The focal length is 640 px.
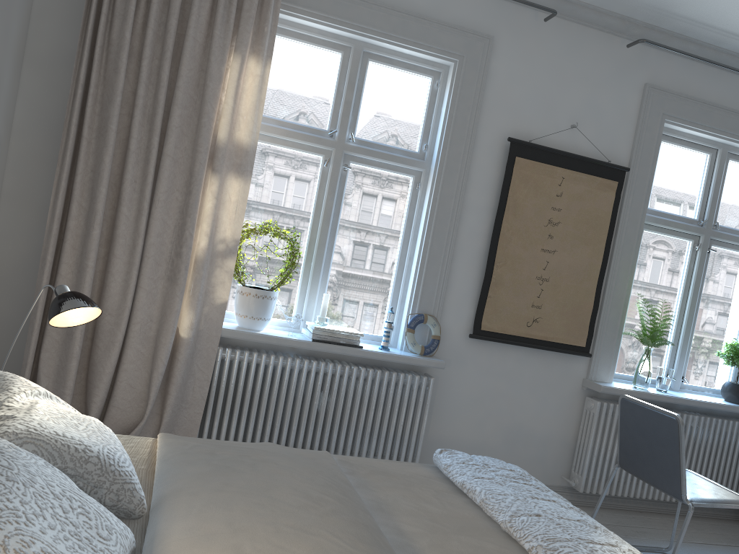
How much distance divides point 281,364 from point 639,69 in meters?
2.68

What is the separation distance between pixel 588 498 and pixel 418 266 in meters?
1.78

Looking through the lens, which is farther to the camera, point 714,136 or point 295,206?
point 714,136

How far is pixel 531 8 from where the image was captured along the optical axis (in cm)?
355

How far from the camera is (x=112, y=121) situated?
2803 mm

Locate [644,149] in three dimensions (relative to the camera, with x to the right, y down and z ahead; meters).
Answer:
(1.63, -0.82, 3.79)

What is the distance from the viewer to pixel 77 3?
2.99 metres

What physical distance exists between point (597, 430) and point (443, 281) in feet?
4.23

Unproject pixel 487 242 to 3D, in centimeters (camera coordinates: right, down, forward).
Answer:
(66, -26, 360)

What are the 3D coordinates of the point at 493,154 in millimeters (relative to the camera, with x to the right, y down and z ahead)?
(690, -752, 3570)

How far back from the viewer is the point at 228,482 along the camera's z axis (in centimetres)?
151

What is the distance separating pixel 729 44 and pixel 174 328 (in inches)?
136

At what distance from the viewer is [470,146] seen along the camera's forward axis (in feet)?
11.5

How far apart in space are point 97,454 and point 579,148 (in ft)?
10.4

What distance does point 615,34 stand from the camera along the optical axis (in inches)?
145

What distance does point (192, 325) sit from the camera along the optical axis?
298 centimetres

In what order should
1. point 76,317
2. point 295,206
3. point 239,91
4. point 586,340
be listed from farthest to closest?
point 586,340, point 295,206, point 239,91, point 76,317

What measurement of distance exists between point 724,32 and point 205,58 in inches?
111

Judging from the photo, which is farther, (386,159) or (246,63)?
(386,159)

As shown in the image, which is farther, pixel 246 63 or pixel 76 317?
pixel 246 63

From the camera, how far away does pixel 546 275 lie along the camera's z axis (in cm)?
367

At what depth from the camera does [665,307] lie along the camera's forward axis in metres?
4.08

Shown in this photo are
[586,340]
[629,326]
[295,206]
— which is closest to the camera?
[295,206]
